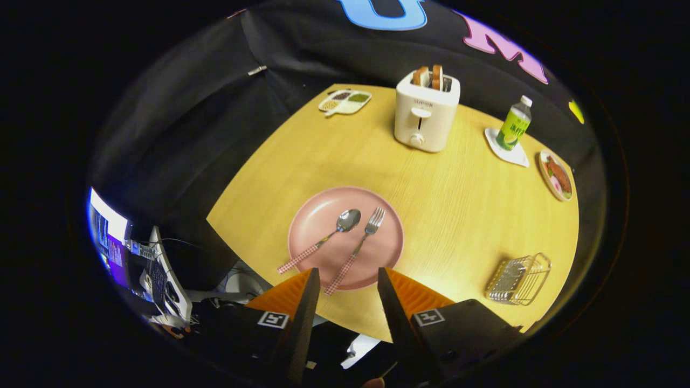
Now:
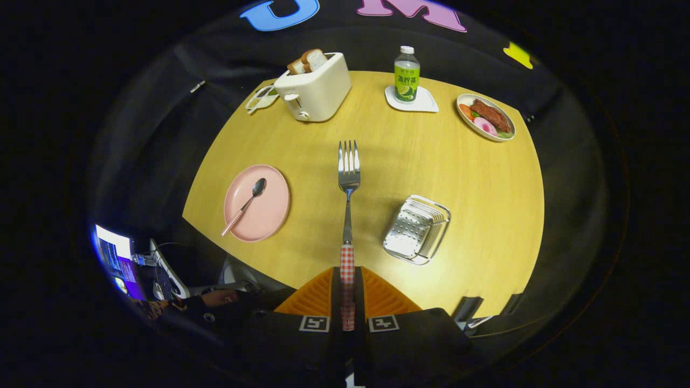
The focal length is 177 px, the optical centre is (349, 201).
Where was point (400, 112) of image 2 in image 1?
[500, 161]
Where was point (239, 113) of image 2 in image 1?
[308, 112]
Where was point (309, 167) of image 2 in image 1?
[422, 204]
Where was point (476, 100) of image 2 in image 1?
[549, 157]
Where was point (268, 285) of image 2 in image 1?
hidden
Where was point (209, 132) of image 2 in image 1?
[256, 126]
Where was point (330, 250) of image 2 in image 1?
hidden
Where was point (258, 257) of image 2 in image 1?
[332, 305]
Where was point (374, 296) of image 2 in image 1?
on the gripper
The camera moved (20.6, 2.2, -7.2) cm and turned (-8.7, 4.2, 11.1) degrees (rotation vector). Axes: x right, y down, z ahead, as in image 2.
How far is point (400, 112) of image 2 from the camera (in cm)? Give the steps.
Match in image 1: (500, 161)
Lens distortion: too large to triangulate
Depth ≈ 39.5 cm
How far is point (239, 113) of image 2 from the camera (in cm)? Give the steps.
Match in image 1: (308, 112)
Lens distortion: too large to triangulate
Depth ≈ 56.1 cm
